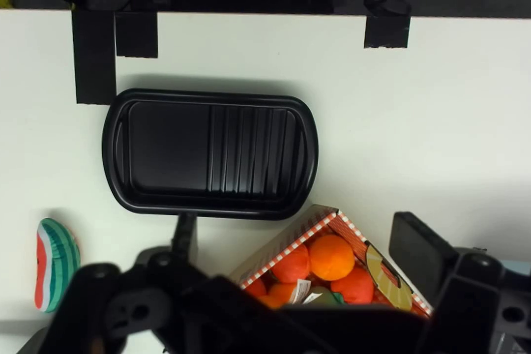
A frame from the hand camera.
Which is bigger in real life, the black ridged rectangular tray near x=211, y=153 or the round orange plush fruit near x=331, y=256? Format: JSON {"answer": "black ridged rectangular tray"}
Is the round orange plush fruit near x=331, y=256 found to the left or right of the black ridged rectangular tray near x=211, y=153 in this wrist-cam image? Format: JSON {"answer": "right"}
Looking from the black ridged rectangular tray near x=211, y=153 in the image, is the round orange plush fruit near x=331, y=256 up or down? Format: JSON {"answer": "down"}
